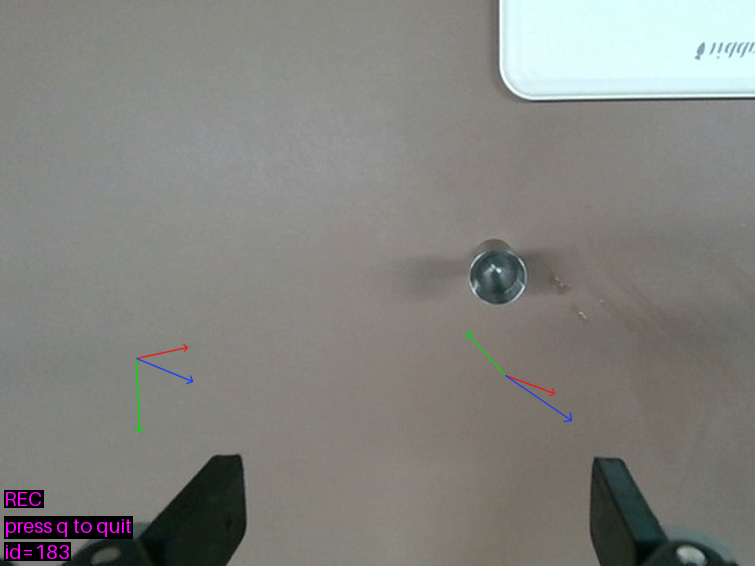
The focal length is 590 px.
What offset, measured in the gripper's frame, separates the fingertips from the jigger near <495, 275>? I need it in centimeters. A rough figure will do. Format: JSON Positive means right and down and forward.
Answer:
{"right_cm": 5, "down_cm": -2, "forward_cm": 40}
